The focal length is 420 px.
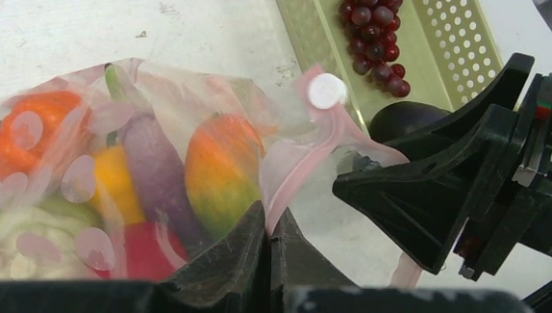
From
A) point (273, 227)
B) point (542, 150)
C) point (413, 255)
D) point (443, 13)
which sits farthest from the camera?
point (443, 13)

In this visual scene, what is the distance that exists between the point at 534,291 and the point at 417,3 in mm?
398

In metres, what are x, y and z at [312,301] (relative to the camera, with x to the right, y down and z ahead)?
(0.003, 0.011, 0.032)

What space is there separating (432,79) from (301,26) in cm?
20.0

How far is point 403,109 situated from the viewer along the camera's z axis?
42.0 centimetres

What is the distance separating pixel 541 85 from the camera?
180 millimetres

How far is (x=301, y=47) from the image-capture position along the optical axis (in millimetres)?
444

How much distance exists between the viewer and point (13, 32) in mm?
370

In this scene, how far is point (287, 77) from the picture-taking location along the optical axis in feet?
1.49

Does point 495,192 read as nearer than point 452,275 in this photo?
Yes

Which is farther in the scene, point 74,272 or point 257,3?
point 257,3

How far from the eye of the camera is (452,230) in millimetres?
205

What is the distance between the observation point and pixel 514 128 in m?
0.17

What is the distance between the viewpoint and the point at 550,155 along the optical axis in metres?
0.16

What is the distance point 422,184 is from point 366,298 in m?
0.19

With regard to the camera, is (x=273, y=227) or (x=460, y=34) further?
(x=460, y=34)

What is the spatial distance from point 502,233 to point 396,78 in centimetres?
30.9

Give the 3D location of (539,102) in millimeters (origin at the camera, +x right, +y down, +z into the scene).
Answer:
(111, -23, 172)

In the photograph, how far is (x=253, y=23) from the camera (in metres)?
0.45

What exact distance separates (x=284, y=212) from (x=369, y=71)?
391 mm

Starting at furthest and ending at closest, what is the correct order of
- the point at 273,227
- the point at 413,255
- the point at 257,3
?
the point at 257,3 > the point at 413,255 > the point at 273,227

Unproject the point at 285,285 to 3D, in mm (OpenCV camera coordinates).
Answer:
(2, 23, 75)

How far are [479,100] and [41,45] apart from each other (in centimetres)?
36.1
